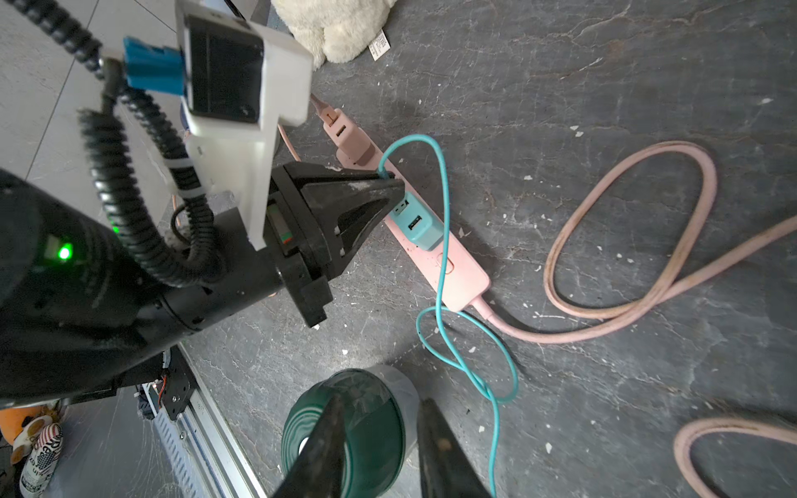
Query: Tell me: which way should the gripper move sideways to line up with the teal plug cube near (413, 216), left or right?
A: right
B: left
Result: A
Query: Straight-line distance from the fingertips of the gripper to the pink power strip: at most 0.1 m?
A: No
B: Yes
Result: A
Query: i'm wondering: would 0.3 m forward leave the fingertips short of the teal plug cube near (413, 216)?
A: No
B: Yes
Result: A
